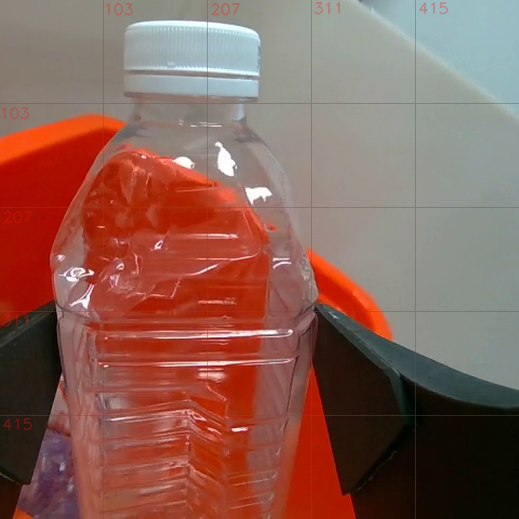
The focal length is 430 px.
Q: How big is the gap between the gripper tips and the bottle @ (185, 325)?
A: 2.3 centimeters
